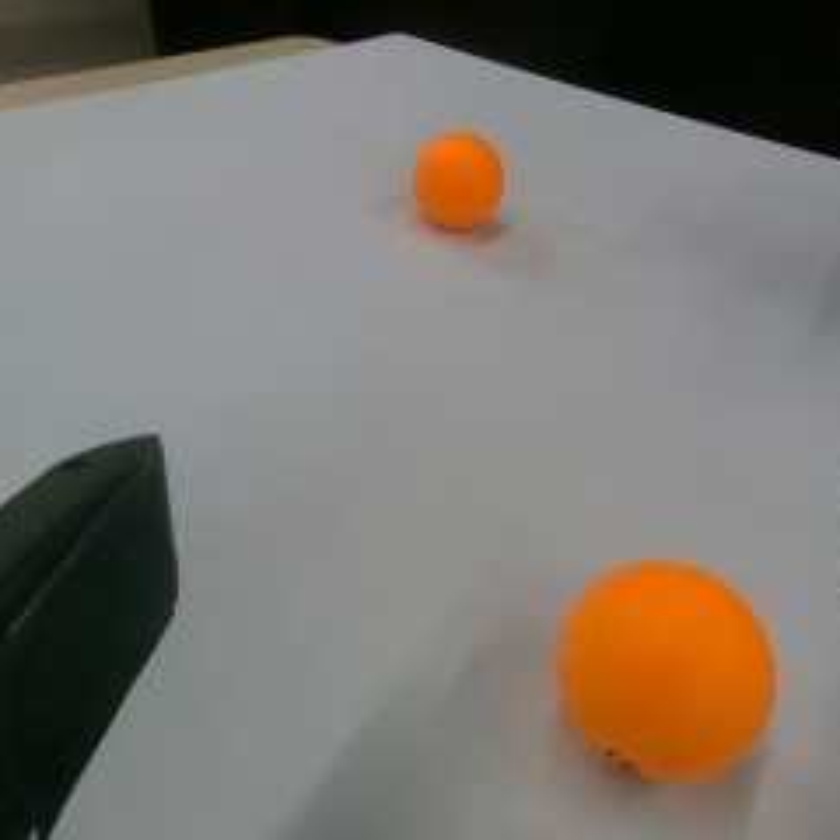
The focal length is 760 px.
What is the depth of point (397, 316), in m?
0.273
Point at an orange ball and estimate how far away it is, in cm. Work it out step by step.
Position in the image: (663, 642)
Endpoints: (558, 670), (775, 670)
Span in the image = 775 − 558 = 217 px
True span ≈ 3.9 cm
Depth = focal length × true span / span in the image = 760 × 3.9 / 217 = 13.7 cm
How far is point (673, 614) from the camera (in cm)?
13.6
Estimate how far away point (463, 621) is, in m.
0.175
